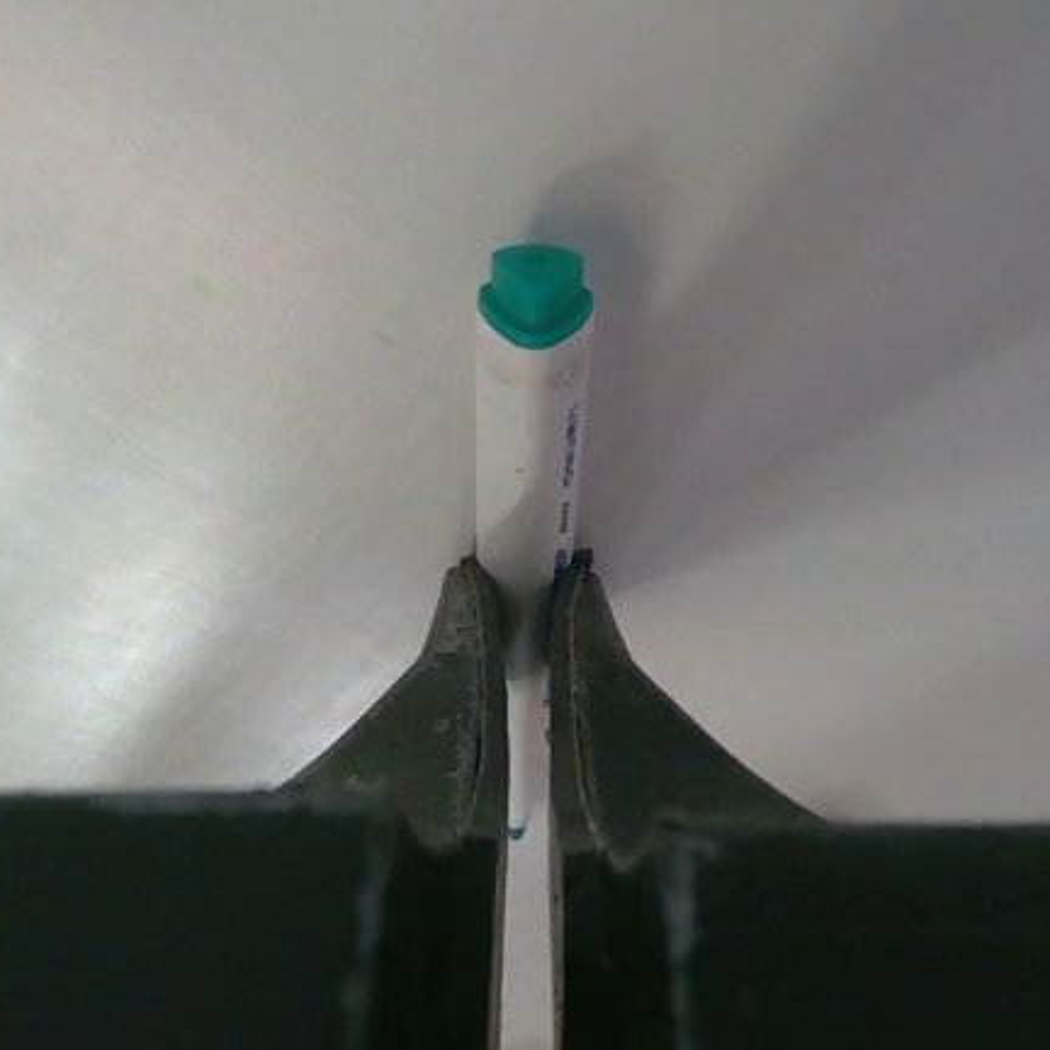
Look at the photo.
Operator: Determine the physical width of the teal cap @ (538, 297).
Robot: 1.2 centimetres
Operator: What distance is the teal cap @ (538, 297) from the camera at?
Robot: 10.8 centimetres
